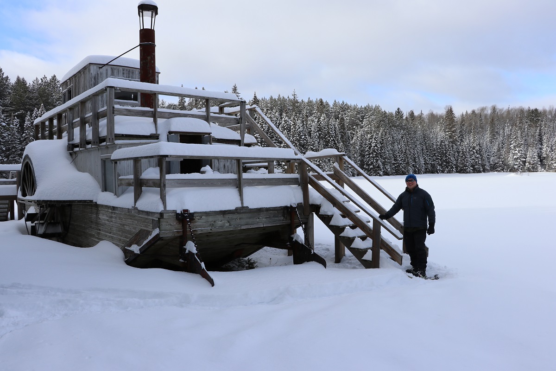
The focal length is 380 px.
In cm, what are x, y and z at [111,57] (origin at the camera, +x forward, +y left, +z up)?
(1245, 541, 415)

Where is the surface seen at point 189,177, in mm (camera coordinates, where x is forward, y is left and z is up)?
(6816, 1578, 144)

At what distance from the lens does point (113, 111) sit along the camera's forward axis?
27.1 ft

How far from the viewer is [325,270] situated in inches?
277

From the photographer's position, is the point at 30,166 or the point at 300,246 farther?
the point at 30,166

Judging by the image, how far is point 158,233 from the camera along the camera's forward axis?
645 cm

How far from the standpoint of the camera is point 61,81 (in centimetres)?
1495

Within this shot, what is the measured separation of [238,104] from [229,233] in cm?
480

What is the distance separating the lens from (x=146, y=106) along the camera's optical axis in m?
10.9

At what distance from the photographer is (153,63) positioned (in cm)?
1100

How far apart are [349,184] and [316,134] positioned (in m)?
45.5

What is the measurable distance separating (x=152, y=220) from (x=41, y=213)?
18.8ft

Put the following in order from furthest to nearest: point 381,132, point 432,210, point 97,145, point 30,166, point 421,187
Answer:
1. point 381,132
2. point 421,187
3. point 30,166
4. point 97,145
5. point 432,210

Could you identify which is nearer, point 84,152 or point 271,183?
point 271,183

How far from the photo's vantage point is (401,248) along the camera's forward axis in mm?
10477

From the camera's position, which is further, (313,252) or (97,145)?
(97,145)

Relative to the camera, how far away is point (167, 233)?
6535 millimetres

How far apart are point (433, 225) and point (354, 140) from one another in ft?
185

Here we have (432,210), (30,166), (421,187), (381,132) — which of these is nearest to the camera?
(432,210)

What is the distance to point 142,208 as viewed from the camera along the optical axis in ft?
22.2

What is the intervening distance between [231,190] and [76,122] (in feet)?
18.5

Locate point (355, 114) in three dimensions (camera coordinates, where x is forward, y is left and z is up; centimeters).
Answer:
(7925, -1595, 1470)

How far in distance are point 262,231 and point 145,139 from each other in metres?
3.47
